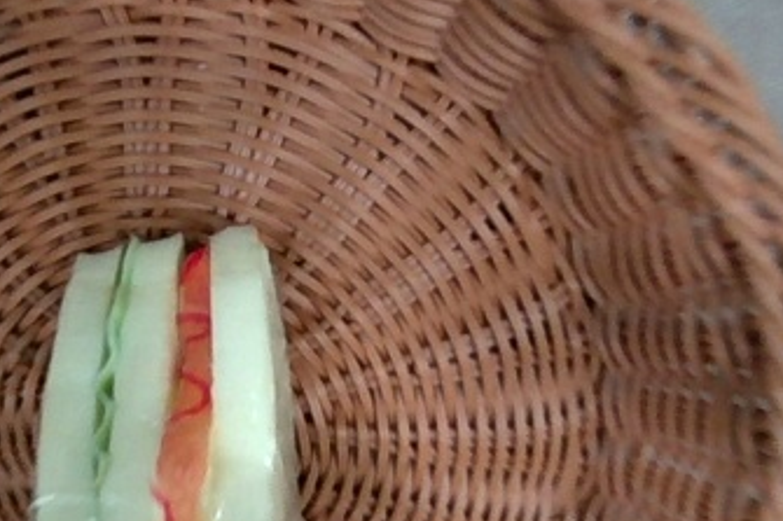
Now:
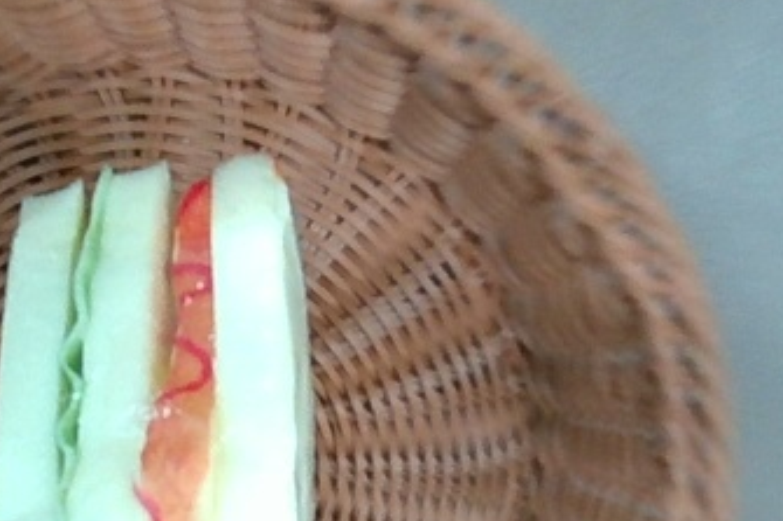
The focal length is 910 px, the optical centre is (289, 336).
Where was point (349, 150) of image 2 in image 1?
[391, 74]
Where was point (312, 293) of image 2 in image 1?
[349, 244]
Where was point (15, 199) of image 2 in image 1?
[8, 137]
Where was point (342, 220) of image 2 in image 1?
[383, 157]
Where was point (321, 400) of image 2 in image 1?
[360, 369]
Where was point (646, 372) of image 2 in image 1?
[746, 329]
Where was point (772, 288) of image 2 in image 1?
out of view
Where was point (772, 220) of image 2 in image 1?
out of view
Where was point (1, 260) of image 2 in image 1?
out of view
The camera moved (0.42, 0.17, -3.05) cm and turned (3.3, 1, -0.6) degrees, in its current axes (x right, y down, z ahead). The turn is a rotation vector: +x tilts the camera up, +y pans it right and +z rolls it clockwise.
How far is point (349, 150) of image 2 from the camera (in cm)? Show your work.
Same point in image 1: (391, 74)
Lens distortion: small
Without the rotation = (391, 74) rotated by (-3.3, -1, 0.6) degrees = (376, 131)
Shift in x = 376 − 349 = 27 px
Pixels from centre = 376 − 289 = 87 px
Depth = (focal length × move right − pixels from centre × move ahead) ÷ shift = (910 × 0.42 − 87 × (-3.05)) ÷ 27 = (382.2 − (-265.35)) ÷ 27 = 647.55 ÷ 27 = 24.0 cm
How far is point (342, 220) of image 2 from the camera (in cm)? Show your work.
Same point in image 1: (383, 157)
Lens distortion: small
Without the rotation = (383, 157) rotated by (-3.3, -1, 0.6) degrees = (368, 212)
Shift in x = 368 − 342 = 26 px
Pixels from centre = 368 − 289 = 79 px
Depth = (focal length × move right − pixels from centre × move ahead) ÷ shift = (910 × 0.42 − 79 × (-3.05)) ÷ 26 = (382.2 − (-240.95)) ÷ 26 = 623.15 ÷ 26 = 24.0 cm
